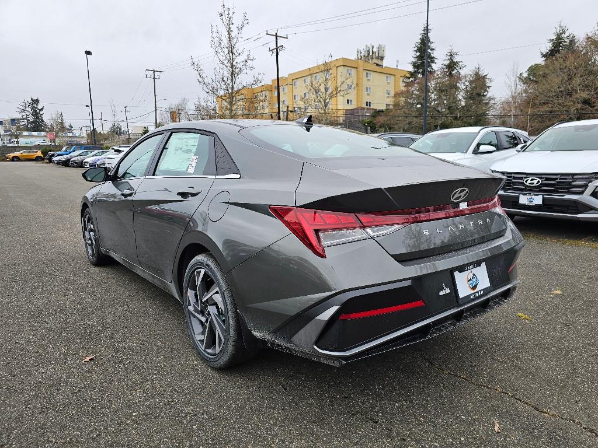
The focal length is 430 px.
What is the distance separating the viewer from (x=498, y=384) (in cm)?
241

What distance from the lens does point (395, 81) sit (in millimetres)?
77062

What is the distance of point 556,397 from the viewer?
7.46ft

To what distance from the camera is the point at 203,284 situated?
2625 mm

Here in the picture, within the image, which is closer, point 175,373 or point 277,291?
point 277,291

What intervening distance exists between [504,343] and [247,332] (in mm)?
1774

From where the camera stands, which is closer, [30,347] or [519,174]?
[30,347]

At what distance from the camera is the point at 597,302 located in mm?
3559

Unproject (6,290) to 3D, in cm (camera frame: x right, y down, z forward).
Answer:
(-276, 63, 404)

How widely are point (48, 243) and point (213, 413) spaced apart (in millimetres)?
4967

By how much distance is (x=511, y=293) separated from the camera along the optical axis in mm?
2594

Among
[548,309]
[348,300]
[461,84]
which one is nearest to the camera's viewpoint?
[348,300]

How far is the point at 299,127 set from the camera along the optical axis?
323 cm

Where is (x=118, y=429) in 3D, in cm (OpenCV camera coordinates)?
(-86, 99, 206)

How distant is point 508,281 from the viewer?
8.23 ft

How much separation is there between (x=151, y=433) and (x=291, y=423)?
66 cm

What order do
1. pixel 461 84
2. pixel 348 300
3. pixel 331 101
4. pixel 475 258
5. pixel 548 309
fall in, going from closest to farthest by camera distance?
pixel 348 300 < pixel 475 258 < pixel 548 309 < pixel 461 84 < pixel 331 101

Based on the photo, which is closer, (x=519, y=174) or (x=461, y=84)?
(x=519, y=174)

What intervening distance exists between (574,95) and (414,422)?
3419cm

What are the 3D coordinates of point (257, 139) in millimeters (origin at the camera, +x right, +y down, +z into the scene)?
(-261, -538, 2715)

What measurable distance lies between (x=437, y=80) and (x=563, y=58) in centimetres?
1284

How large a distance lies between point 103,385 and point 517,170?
5783 millimetres

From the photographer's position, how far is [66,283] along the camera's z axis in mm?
4254
